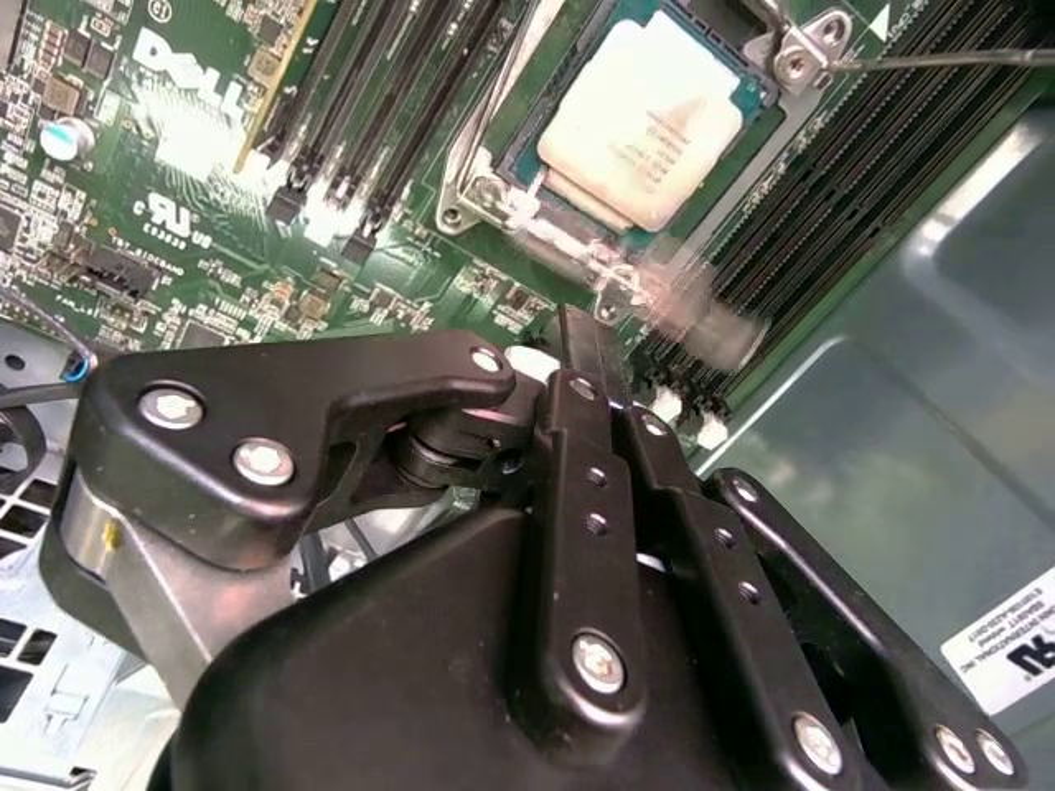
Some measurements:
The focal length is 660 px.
If the picture were rotated 270 degrees clockwise, would the cpu appear below or above the motherboard socket? Answer in JSON.

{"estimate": "above"}

If something is placed just left of the motherboard socket in the picture, is it on the side of the motherboard socket that faces the cpu? Answer in JSON.

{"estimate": "no"}

